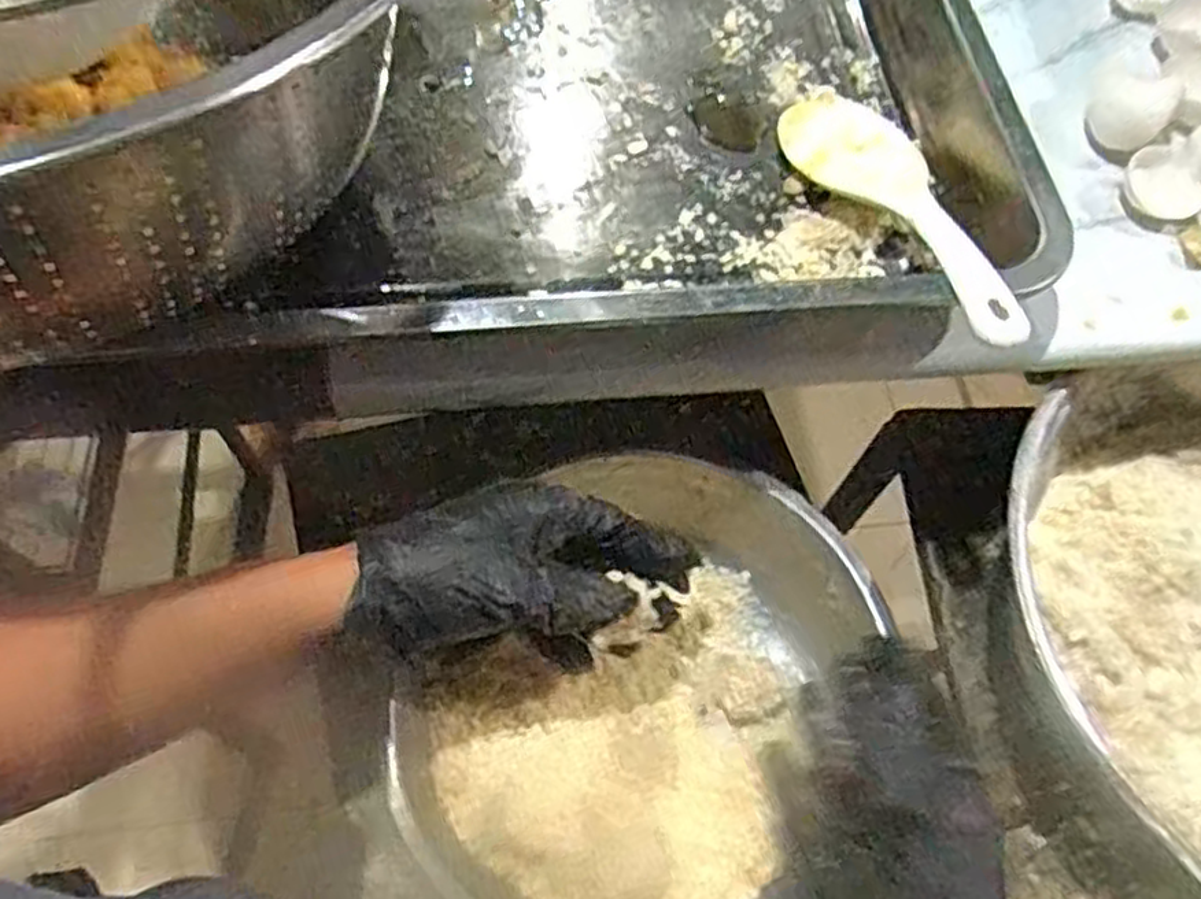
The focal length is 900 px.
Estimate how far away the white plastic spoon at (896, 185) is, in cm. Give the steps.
Opposite edges: (785, 108), (1030, 334)
True size across the view ≈ 15.0 cm
Apparent size = √((1030 − 785)² + (334 − 108)²) = 333 px
Distance from the camera = focal length × true size / apparent size = 900 × 15.0 / 333 = 40.5 cm
